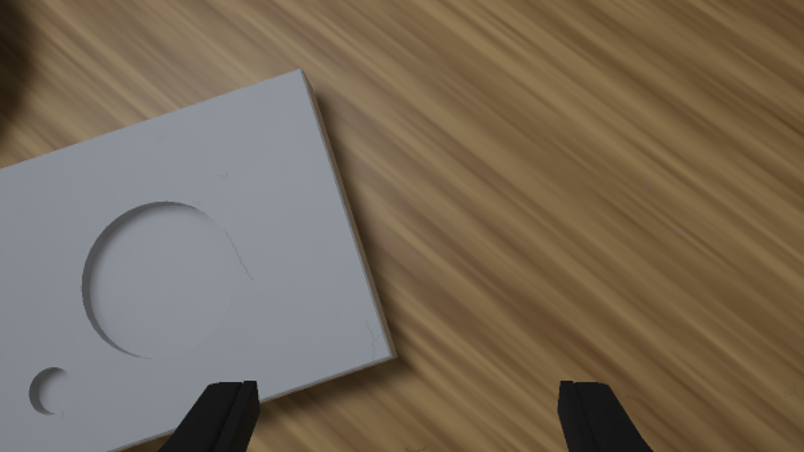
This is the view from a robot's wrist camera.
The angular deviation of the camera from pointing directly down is 13 degrees.
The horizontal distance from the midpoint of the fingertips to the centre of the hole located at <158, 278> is 3 inches.
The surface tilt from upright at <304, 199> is 90 degrees.
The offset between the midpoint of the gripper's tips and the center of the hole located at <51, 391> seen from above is 3 inches.
